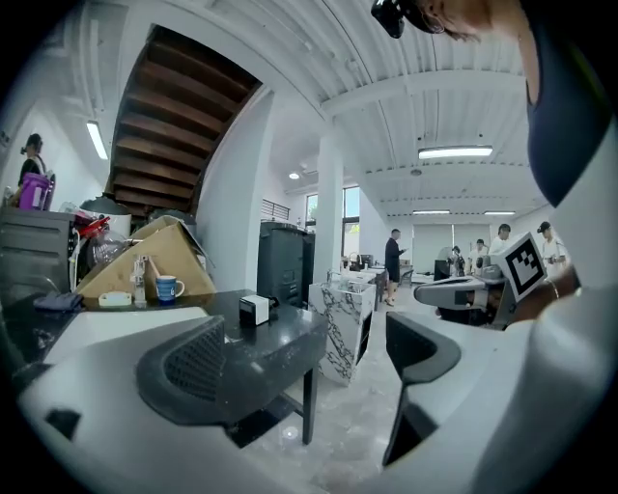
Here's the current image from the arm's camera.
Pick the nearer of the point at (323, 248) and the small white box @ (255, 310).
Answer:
small white box @ (255, 310)
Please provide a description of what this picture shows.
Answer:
The picture shows a wide fisheye view of a bright white indoor workspace with a cluttered dark table, a wooden staircase overhead, and several people in the room.
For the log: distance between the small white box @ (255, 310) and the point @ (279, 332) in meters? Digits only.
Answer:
0.09
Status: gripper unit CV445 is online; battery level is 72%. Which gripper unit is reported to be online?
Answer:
Unit CV445
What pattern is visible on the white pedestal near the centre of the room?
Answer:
The white pedestal has a dark, marble-like veined pattern.
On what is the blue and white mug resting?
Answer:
The mug is resting on a dark table.
